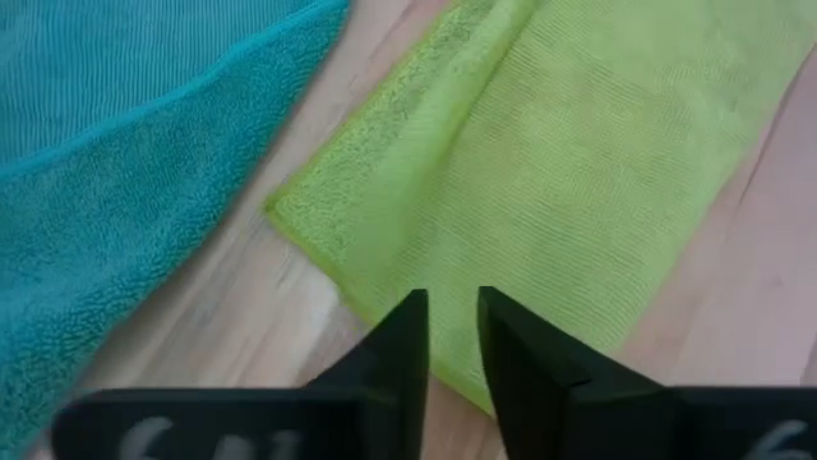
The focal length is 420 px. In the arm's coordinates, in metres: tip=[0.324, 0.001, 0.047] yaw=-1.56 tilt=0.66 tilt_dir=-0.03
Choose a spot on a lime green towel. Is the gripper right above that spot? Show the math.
Lime green towel: pixel (524, 171)
Going straight down, the gripper lands at: (435, 326)
Gap right in the picture ≈ 0.040 m
Gap up in the picture ≈ 0.065 m
Picture right, in the arm's axes = (cos(yaw), sin(yaw)) = (cos(-1.56), sin(-1.56)) = (0.011, -1.000)
Picture up, in the arm's axes = (-sin(yaw), cos(yaw)) = (1.000, 0.011)
Move = gap right × picture right + gap up × picture up = 0.040 × (0.011, -1.000) + 0.065 × (1.000, 0.011) = (0.065, -0.039) m
Goal = tip + move = (0.324, 0.001) + (0.065, -0.039) = (0.389, -0.038) m
Distance to move = √(0.065² + (-0.039)²) = 0.076 m
Lined up (within 0.02 m)? 0.076 ≥ 0.02, so no
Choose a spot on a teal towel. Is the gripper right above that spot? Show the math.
Teal towel: pixel (151, 84)
Going straight down, the gripper lands at: (435, 326)
Gap right in the picture ≈ -0.126 m
Gap up in the picture ≈ 0.105 m
Picture right, in the arm's axes = (cos(yaw), sin(yaw)) = (cos(-1.56), sin(-1.56)) = (0.011, -1.000)
Picture up, in the arm's axes = (-sin(yaw), cos(yaw)) = (1.000, 0.011)
Move = gap right × picture right + gap up × picture up = -0.126 × (0.011, -1.000) + 0.105 × (1.000, 0.011) = (0.104, 0.127) m
Goal = tip + move = (0.324, 0.001) + (0.104, 0.127) = (0.428, 0.128) m
Distance to move = √(0.104² + 0.127²) = 0.164 m
Lined up (within 0.02 m)? 0.164 ≥ 0.02, so no
